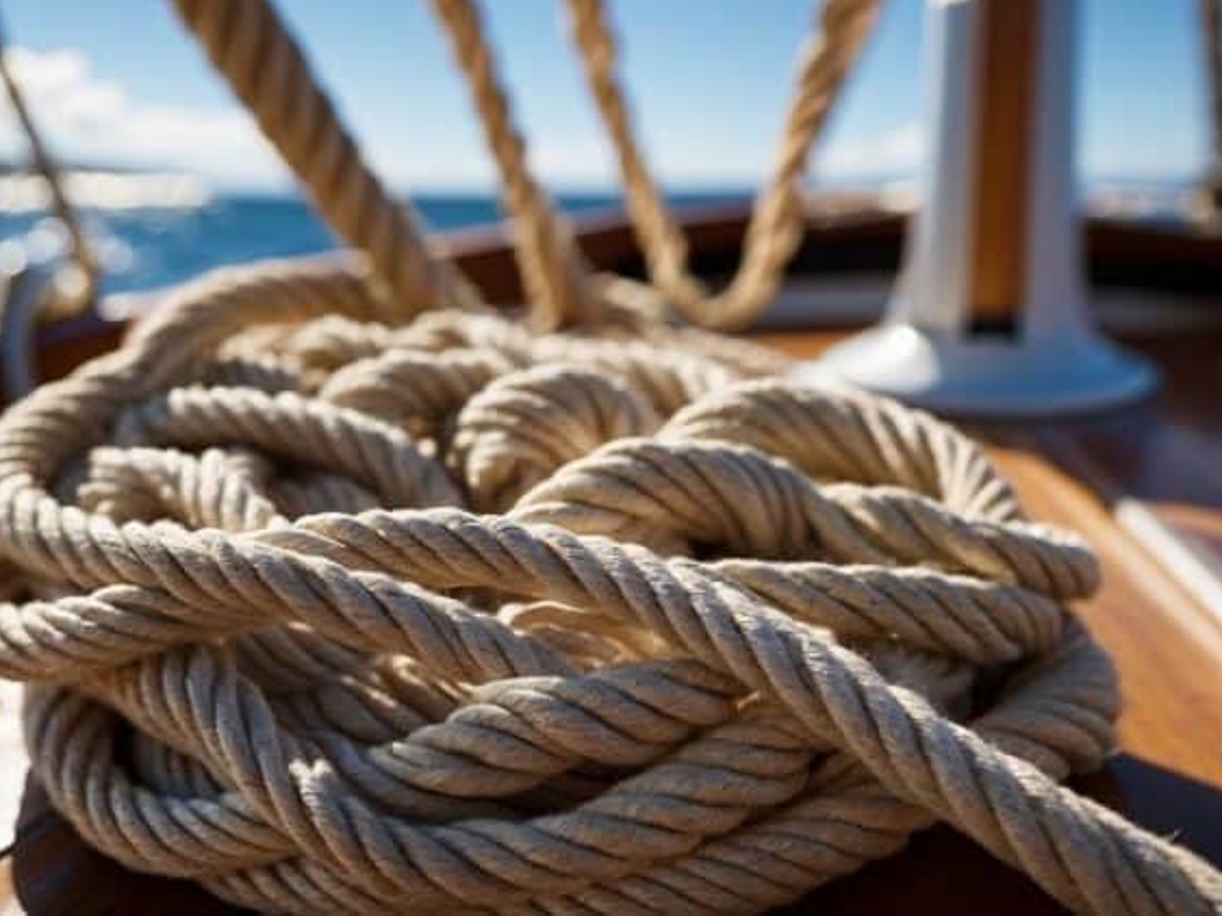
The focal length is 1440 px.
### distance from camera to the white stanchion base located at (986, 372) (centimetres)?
90.4

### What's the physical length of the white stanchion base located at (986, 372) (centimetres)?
22.0

